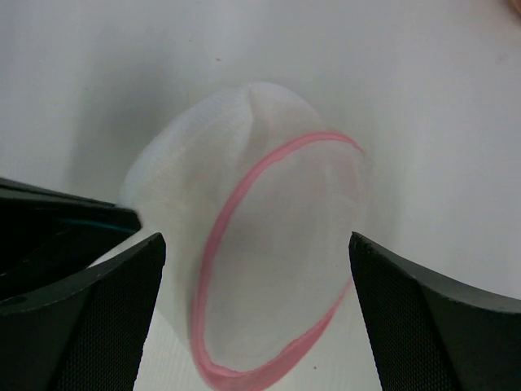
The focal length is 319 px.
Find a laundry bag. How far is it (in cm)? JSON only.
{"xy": [244, 147], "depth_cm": 27.4}
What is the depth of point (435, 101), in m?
0.31
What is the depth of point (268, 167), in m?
0.28
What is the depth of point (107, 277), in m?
0.10
